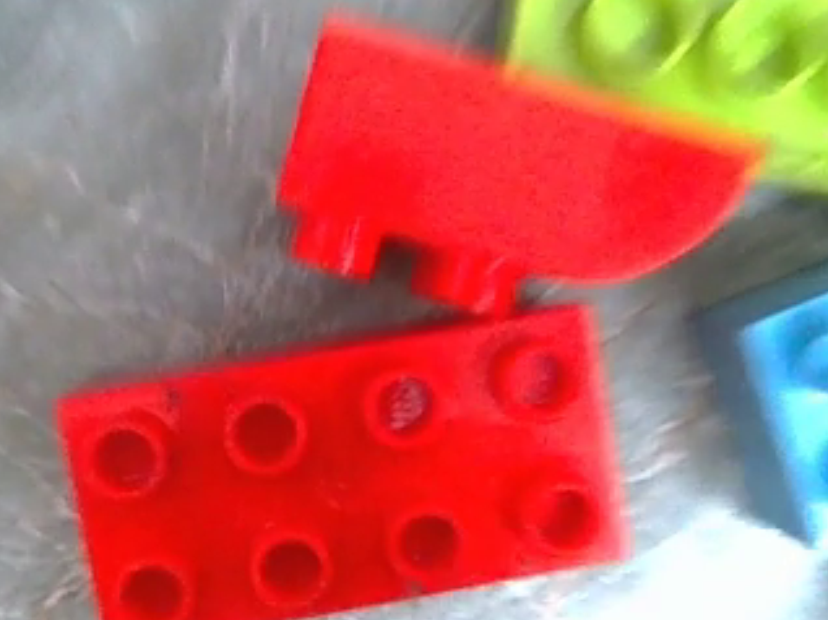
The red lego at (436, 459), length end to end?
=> 6.2 cm.
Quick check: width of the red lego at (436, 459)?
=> 3.1 cm.
